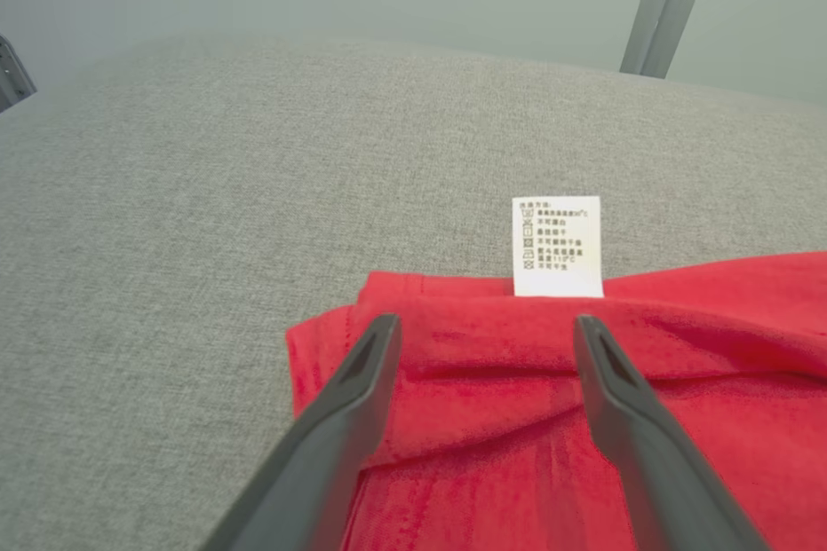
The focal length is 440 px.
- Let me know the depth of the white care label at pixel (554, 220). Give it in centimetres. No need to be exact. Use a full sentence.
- Relative to the camera, the white care label at pixel (554, 220) sits at a depth of 13 centimetres.
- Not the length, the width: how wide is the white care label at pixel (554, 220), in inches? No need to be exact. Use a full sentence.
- The white care label at pixel (554, 220) is approximately 1 inch in width.
